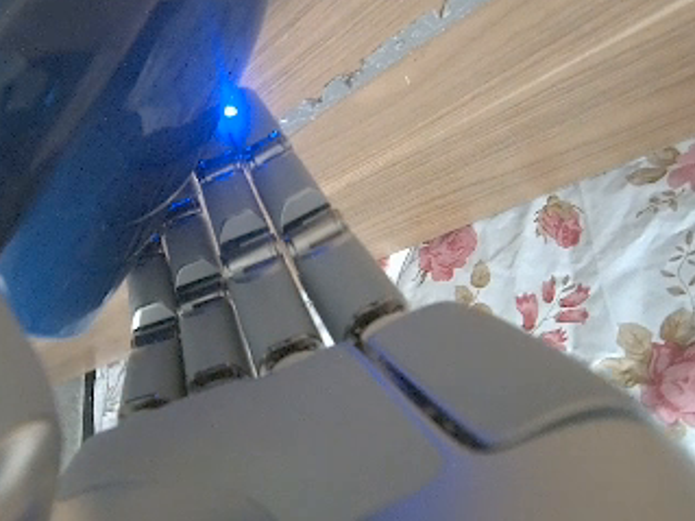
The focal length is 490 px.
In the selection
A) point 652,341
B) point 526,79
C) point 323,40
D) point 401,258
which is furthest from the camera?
point 401,258

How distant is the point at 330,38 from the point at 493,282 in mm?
298

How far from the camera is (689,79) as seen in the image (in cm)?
40.2

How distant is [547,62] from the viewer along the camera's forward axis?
35.0 cm

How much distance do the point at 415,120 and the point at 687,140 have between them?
232mm

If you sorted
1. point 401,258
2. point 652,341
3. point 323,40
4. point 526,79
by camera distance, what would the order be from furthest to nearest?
point 401,258 > point 652,341 > point 526,79 > point 323,40

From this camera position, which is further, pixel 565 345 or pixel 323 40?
pixel 565 345

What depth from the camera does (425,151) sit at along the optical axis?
41.0cm

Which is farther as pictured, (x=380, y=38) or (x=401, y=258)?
(x=401, y=258)

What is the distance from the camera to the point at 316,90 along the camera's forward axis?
319 millimetres

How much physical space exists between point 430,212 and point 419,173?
7.6 cm

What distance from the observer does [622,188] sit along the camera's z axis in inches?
19.07

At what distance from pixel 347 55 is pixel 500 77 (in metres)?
0.106

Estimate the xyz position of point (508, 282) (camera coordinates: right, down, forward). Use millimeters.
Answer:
(135, 18, 506)

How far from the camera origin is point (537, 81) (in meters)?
0.365

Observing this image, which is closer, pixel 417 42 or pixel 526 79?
pixel 417 42

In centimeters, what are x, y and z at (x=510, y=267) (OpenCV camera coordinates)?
(13.8, 0.6, 51.0)

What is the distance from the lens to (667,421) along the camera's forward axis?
41.8cm

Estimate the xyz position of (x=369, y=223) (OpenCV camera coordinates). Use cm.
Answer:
(1.5, -3.3, 50.1)

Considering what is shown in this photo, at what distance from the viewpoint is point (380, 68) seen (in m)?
0.316

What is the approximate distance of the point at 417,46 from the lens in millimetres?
307

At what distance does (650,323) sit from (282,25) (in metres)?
0.342

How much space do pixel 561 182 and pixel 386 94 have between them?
0.730ft
